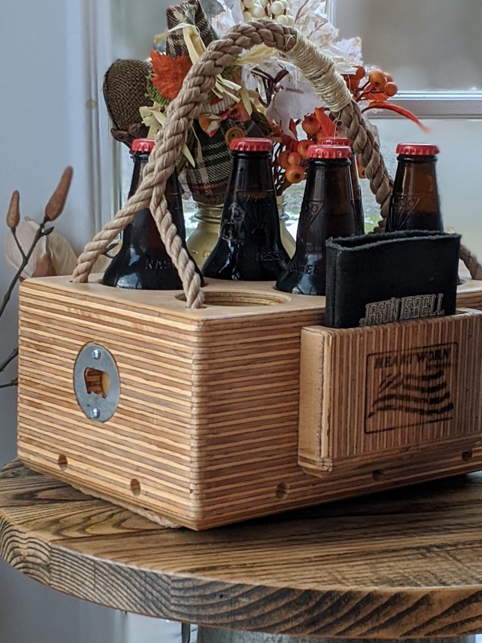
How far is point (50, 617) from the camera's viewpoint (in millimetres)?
1707

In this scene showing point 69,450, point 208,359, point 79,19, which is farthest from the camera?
point 79,19

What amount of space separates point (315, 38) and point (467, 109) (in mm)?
503

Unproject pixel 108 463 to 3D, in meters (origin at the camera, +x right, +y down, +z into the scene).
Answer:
(-0.12, 0.12, 0.94)

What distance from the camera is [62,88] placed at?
1.59m

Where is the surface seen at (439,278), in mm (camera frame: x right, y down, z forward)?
(175, -37, 927)

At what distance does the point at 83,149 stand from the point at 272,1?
0.48m

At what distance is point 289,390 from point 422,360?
13 cm

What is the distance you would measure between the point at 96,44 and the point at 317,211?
29.1 inches

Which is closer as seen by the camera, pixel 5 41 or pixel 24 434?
pixel 24 434

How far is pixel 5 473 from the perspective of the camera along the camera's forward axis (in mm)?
1064

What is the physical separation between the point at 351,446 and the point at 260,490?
3.3 inches

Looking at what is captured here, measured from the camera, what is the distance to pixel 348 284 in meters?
0.86

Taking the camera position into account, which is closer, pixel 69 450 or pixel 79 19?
pixel 69 450

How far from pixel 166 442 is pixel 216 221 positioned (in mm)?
442

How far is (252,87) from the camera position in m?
1.17

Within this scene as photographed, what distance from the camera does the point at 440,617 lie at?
0.76 meters

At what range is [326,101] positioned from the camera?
1.06 m

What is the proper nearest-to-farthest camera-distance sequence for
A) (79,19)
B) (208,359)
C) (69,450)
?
(208,359)
(69,450)
(79,19)

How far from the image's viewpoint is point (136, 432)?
90 centimetres

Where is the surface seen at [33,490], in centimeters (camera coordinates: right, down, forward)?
(-20, 16, 101)

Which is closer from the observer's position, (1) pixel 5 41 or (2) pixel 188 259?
(2) pixel 188 259

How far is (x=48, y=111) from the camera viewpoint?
159cm
